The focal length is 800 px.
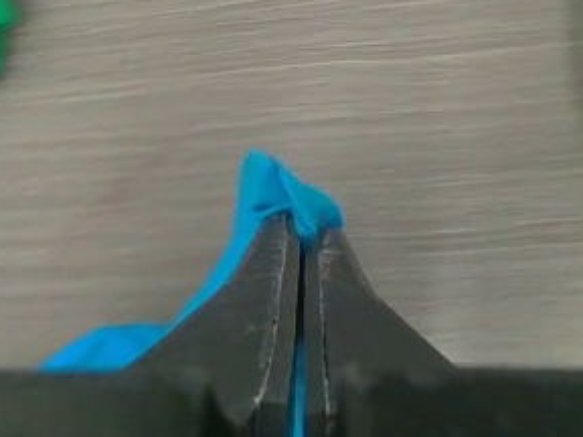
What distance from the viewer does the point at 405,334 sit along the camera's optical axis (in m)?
0.09

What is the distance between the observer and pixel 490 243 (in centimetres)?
40.8

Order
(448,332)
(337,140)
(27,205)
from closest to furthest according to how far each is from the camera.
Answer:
(448,332) < (337,140) < (27,205)

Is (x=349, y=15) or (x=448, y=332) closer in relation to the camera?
(x=448, y=332)

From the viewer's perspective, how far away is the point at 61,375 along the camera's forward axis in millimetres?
35

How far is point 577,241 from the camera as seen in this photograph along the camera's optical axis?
15.71 inches

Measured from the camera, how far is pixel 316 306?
4.03 inches

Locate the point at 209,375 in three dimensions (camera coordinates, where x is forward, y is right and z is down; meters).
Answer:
(0.080, -0.008, 0.015)

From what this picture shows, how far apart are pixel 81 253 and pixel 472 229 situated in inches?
8.54

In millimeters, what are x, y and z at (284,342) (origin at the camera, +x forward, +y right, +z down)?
(90, -1, 14)

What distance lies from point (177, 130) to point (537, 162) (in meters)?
0.20

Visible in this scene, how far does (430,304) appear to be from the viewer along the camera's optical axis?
0.41m

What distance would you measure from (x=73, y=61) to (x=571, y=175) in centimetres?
29.3

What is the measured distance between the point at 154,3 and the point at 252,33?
0.07m

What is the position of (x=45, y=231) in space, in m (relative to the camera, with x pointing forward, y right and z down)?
(0.461, -0.141, 0.007)

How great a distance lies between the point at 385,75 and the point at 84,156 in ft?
0.59

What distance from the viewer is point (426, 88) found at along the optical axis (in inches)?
16.81

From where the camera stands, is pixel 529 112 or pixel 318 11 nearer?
pixel 529 112

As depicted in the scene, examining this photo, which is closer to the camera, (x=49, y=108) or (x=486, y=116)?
(x=486, y=116)

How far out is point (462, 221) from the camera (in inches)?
16.25

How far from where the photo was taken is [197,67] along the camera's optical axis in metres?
0.46

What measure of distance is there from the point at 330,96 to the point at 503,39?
99 millimetres

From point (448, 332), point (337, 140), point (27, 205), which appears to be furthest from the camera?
point (27, 205)
